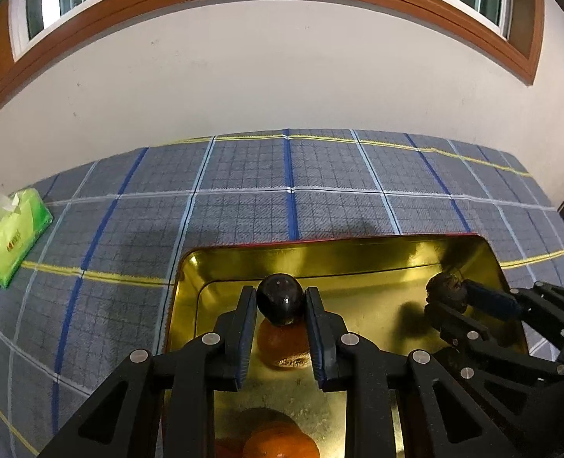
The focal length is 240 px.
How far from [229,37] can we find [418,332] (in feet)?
1.56

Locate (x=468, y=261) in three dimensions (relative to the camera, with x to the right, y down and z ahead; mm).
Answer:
(168, 29, 166)

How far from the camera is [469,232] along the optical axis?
0.22 m

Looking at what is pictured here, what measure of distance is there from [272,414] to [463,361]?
0.12 meters

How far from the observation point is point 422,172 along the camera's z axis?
0.927 ft

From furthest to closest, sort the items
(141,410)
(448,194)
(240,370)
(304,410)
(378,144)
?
(378,144)
(448,194)
(304,410)
(240,370)
(141,410)

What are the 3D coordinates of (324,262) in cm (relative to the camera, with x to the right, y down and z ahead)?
(2.9, 2.4, 16.4)

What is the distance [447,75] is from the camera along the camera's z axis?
0.36m

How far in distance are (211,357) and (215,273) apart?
97mm

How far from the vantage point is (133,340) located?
144 millimetres

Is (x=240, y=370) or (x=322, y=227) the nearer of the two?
(x=240, y=370)

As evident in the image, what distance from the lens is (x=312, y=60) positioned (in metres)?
0.35

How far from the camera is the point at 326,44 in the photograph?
0.33m

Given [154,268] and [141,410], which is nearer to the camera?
[141,410]

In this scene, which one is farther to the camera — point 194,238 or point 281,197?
point 281,197

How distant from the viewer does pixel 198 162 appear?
11.09 inches

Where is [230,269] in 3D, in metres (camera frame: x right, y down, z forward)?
(-0.036, 0.028, 0.161)

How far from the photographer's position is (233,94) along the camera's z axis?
0.39 m

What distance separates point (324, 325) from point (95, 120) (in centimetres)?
56.8

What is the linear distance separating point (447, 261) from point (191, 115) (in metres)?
0.47

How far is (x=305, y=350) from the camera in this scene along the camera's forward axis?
11.8cm

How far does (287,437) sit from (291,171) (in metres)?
0.25

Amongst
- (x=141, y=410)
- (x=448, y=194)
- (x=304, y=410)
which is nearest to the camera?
(x=141, y=410)
